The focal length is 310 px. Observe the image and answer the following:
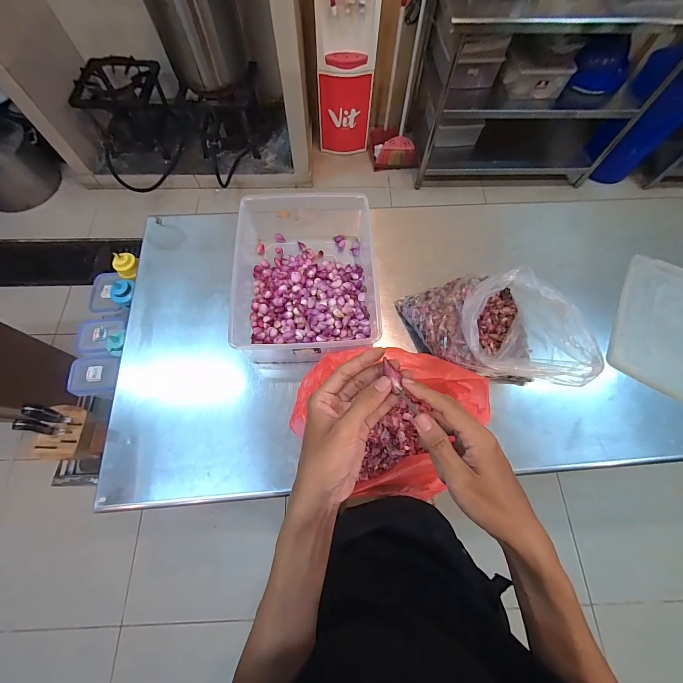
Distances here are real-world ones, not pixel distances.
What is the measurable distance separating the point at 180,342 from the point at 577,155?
2332 mm

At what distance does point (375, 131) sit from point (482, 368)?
75.23 inches

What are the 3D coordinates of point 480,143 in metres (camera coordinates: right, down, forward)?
(0.785, -1.115, 1.732)

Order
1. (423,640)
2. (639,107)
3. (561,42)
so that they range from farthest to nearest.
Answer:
(639,107)
(561,42)
(423,640)

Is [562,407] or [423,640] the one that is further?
[562,407]

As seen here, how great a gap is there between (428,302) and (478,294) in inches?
3.93

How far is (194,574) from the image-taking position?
1172 millimetres

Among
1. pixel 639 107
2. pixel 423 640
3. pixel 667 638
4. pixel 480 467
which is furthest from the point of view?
pixel 639 107

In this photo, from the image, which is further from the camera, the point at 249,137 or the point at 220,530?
the point at 249,137

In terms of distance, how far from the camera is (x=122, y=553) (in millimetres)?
1584

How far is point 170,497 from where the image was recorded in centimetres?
57.5

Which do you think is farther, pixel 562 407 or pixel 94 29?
pixel 94 29

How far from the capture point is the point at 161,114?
1741mm

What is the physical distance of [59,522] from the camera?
1.429m

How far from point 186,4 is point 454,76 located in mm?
1187

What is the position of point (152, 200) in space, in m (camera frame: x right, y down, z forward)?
(-1.094, -0.815, 1.778)

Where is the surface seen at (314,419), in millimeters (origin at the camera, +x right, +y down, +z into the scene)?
(-26, 73, 291)

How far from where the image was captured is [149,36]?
160.8 centimetres

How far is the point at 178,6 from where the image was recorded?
122.5 centimetres

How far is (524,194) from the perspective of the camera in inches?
75.47

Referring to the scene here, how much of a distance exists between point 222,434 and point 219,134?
1.763 meters

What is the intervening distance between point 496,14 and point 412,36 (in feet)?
1.467

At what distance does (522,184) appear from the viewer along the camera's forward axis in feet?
6.197
